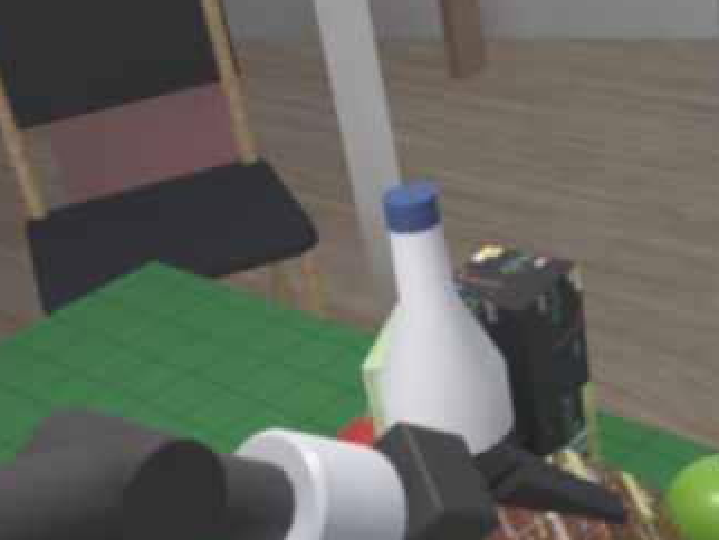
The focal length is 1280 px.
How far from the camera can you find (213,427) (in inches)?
43.60

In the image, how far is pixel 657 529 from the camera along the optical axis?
710mm

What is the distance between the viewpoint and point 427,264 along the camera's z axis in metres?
0.705

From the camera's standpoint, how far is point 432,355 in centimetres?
71.7

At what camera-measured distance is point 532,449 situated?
0.841 m
